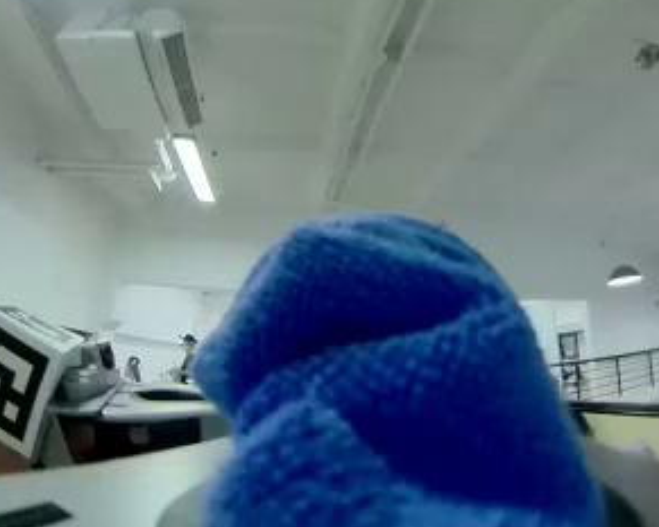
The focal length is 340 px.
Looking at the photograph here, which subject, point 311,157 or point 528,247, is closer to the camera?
point 311,157

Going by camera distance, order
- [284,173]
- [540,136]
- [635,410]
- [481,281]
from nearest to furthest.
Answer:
[481,281]
[635,410]
[540,136]
[284,173]

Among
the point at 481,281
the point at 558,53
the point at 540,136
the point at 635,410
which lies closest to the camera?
the point at 481,281

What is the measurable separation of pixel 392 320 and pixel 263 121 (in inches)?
136.88

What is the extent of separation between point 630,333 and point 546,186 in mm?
3460

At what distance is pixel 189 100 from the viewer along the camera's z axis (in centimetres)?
212.1

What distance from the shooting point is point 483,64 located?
2423 millimetres

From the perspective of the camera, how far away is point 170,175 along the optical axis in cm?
300.5

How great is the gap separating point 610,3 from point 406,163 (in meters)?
2.655

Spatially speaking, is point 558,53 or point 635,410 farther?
point 558,53

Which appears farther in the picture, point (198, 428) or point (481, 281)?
point (198, 428)

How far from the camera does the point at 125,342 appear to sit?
4310mm

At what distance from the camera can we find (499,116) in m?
2.845

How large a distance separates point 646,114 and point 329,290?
412.9cm

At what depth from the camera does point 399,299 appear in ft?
0.223

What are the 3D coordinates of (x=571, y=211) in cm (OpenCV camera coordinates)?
(353.7, -75.0, 417.7)

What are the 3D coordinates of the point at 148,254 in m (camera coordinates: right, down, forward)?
(-2.412, -0.099, 4.474)

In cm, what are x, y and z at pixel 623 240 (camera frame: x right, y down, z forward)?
(482.4, -32.1, 433.3)

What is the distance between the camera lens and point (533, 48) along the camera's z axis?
2155 mm

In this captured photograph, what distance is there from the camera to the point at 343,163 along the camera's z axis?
3.688 m

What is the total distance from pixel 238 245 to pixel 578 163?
443.0 cm

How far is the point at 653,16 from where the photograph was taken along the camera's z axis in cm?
147.2

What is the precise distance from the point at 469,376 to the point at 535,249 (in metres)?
5.530
